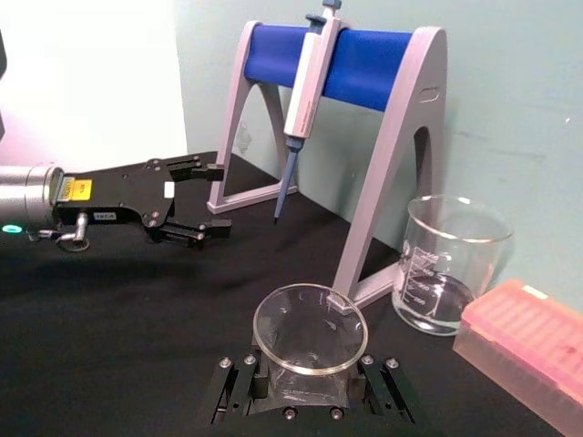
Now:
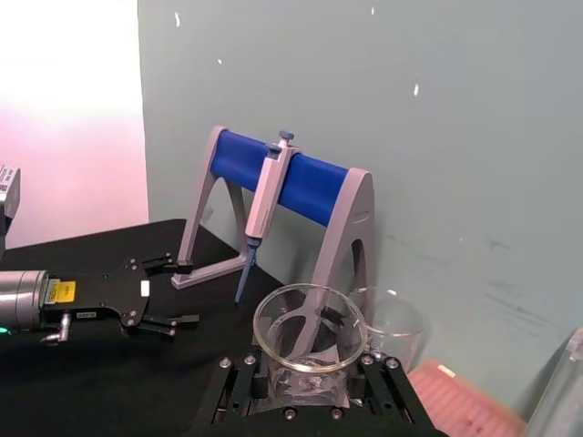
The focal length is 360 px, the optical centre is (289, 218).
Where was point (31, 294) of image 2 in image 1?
[41, 189]
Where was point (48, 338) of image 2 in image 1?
[63, 237]
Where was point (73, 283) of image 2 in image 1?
[89, 182]
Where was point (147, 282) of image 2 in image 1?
[171, 183]
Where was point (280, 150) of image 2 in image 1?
[324, 22]
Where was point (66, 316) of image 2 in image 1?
[81, 215]
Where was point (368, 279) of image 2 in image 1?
[434, 184]
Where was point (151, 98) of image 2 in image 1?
[182, 22]
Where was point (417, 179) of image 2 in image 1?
[505, 48]
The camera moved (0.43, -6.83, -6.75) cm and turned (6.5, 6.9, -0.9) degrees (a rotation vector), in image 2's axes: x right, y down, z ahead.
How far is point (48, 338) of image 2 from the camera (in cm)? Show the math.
Match in image 1: (63, 237)
Lens distortion: small
Without the rotation = (63, 237) rotated by (-6.5, -6.9, 0.9) degrees = (-7, 278)
Disparity in y = 278 - 338 = -60 px
Pixels from centre = 278 - 218 = 60 px
Depth = (focal length * move down - pixels from centre * move ahead) / disparity = (360 * (-6.83) - 60 * (-6.75)) / (-60) = (-2458.8 - (-405)) / (-60) = -2053.8 / (-60) = 34.2 cm
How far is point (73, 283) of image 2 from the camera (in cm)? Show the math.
Match in image 1: (89, 182)
Lens distortion: small
Without the rotation = (89, 182) rotated by (-6.5, -6.9, 0.9) degrees = (30, 218)
Disparity in y = 218 - 283 = -65 px
Pixels from centre = 218 - 218 = 0 px
Depth = (focal length * move down - pixels from centre * move ahead) / disparity = (360 * (-6.83) - 0 * (-6.75)) / (-65) = (-2458.8 - 0) / (-65) = -2458.8 / (-65) = 37.8 cm
